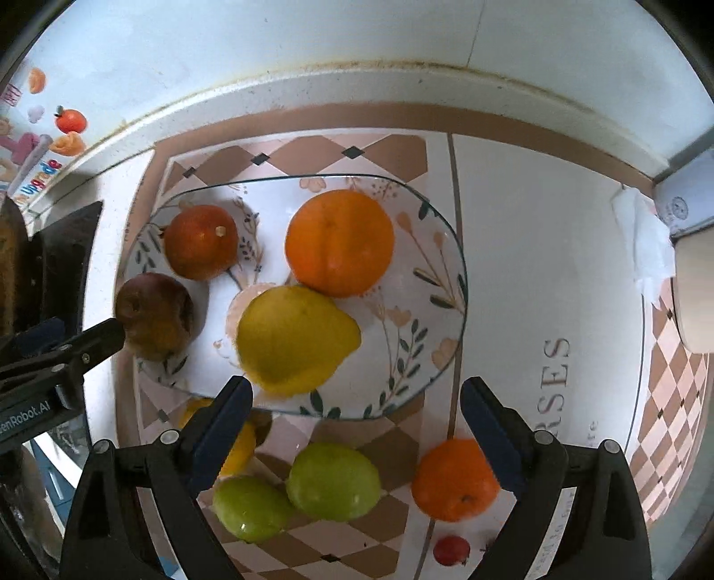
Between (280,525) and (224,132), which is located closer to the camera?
(280,525)

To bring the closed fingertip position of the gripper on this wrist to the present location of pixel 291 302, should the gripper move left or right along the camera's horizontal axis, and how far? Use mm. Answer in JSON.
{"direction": "left", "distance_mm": 33}

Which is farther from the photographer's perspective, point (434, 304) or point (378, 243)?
point (434, 304)

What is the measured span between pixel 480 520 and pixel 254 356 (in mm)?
229

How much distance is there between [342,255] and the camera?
0.141 metres

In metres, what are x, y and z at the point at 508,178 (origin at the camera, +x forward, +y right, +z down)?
(0.191, 0.130, -0.106)

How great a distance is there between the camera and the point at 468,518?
0.419ft

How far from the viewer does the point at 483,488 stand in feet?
0.419

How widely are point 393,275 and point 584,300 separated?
6.72 inches

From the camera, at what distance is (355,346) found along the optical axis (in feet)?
0.499

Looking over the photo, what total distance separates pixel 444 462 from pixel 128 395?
29.7cm

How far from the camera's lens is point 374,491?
0.142 metres

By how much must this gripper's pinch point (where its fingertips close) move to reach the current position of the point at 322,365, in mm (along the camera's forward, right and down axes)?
(7, -18, -5)

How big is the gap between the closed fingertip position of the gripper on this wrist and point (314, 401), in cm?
5.2

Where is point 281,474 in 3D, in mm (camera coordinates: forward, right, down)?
(183, -59, 137)

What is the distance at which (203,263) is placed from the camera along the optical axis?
0.519 feet

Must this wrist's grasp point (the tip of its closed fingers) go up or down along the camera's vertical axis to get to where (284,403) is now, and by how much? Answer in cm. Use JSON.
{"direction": "down", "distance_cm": 2.8}

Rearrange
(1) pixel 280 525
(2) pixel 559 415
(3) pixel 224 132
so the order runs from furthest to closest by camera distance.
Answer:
(3) pixel 224 132
(2) pixel 559 415
(1) pixel 280 525

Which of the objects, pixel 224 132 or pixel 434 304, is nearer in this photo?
pixel 434 304

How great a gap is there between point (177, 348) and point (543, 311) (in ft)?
0.913

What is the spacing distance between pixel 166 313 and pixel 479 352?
219 millimetres

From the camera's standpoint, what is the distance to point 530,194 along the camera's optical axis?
0.617 ft

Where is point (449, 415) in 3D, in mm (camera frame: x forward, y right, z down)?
(178, 67, 81)

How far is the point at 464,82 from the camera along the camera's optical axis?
0.166m

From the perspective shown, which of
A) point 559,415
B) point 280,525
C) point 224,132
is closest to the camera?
point 280,525

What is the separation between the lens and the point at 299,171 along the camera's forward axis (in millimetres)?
207

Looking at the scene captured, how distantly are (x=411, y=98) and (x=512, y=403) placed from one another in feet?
0.891
